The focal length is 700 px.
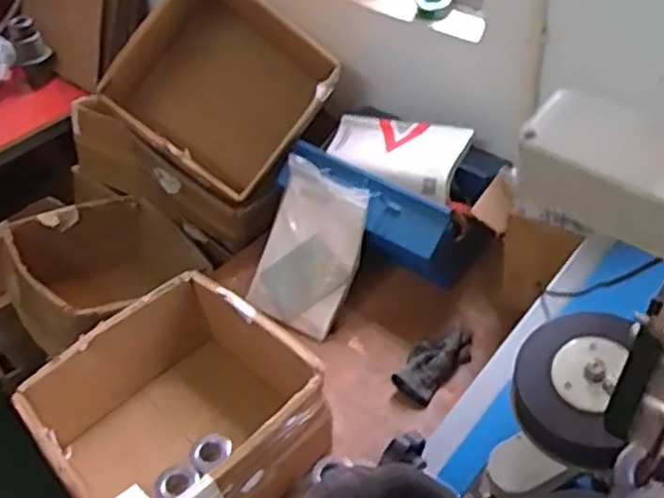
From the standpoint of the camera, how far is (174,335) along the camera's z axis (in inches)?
44.25

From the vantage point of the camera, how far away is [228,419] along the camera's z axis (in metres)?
1.17

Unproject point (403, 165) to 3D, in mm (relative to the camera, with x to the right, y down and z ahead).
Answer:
(122, -143, 1201)

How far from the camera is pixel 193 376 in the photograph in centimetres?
120.5

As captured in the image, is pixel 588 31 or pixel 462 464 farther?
pixel 588 31

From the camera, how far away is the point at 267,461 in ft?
2.98

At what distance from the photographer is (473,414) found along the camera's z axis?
0.84 m

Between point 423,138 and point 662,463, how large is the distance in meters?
0.80

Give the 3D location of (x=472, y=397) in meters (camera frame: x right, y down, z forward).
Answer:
(0.171, 0.182, 0.854)

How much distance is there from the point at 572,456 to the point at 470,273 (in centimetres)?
69.5

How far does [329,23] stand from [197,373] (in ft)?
2.38

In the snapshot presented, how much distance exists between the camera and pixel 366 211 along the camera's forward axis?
3.775ft

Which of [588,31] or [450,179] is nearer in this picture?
[588,31]

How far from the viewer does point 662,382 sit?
0.50 meters

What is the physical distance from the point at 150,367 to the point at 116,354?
82 millimetres

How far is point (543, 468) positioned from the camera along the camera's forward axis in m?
0.65

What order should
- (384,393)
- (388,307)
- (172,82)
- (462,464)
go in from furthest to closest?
(172,82) > (388,307) > (384,393) > (462,464)

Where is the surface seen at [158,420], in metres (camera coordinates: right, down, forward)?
(-0.274, 0.271, 1.126)

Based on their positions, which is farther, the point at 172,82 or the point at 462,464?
the point at 172,82

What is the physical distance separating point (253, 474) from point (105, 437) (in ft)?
1.02

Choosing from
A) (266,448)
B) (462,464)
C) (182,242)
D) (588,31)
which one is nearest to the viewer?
(462,464)

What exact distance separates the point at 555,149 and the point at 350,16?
3.733ft

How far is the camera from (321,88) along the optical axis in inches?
49.45
